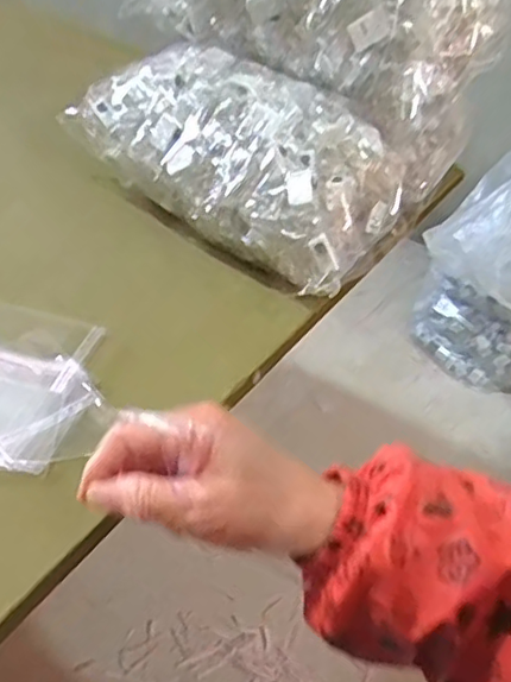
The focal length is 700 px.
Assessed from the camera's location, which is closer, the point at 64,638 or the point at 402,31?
the point at 402,31

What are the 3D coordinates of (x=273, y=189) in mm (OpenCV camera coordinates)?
(13, -105, 537)

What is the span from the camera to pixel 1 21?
0.979 meters

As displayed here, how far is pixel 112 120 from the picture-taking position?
61.3 cm

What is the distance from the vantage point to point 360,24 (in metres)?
0.568

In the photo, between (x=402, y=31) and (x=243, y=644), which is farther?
(x=243, y=644)

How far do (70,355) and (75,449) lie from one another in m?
0.085

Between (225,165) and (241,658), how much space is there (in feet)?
2.067

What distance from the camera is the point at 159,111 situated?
59.3cm

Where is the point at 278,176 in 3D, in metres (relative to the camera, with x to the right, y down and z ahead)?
(0.016, -0.113, 0.535)

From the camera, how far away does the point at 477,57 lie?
2.021ft

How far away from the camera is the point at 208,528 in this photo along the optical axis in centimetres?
30.0

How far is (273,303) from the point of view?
56.5 cm

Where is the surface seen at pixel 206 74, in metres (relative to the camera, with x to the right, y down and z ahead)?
(-0.040, -0.205, 0.608)

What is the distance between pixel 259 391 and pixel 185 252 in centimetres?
68.0

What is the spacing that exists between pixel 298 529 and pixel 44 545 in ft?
0.484

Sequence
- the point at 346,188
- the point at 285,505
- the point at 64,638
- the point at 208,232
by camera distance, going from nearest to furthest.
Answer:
the point at 285,505, the point at 346,188, the point at 208,232, the point at 64,638

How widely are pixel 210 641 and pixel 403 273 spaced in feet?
3.291

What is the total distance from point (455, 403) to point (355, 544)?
3.433ft

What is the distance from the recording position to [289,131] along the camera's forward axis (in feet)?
1.834

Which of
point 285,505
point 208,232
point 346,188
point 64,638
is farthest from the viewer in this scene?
point 64,638

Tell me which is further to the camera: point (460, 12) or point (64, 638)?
point (64, 638)

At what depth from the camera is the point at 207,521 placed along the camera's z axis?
11.77 inches
